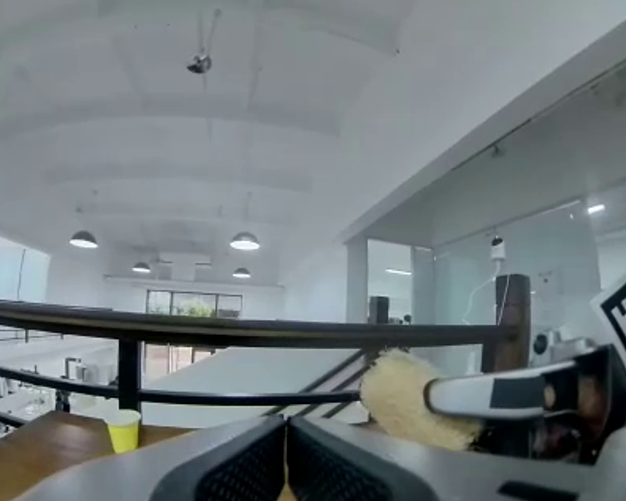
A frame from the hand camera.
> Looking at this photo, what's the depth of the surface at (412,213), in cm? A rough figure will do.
Seen from the camera, the surface at (412,213) lies at a depth of 384 cm.
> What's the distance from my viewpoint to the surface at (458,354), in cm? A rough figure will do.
From where the picture was taken, the surface at (458,354) is about 286 cm away.
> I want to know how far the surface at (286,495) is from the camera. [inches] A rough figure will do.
The surface at (286,495) appears at a camera distance of 10 in.
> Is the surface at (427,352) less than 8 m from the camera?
Yes
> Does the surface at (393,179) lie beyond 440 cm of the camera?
No
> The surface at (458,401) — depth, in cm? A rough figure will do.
From where the picture was taken, the surface at (458,401) is about 12 cm away.
